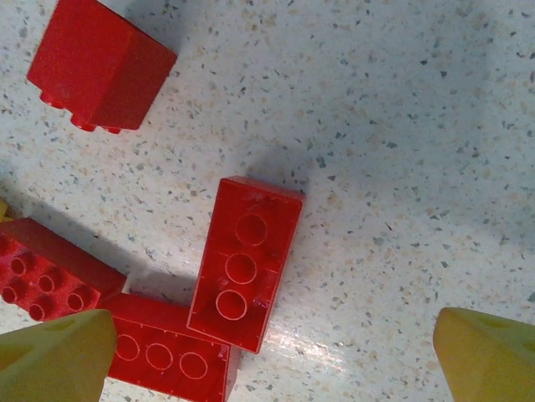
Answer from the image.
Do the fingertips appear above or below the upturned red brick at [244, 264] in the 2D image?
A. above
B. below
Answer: B.
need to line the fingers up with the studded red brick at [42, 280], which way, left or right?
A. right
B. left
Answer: B.
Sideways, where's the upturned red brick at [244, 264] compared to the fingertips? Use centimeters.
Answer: left by 1.1 centimeters
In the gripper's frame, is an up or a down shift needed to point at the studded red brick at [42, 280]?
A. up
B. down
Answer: B.
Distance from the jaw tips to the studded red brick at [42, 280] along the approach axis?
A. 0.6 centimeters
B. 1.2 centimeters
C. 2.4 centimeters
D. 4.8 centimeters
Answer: D.
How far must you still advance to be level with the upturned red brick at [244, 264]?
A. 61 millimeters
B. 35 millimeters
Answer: B.
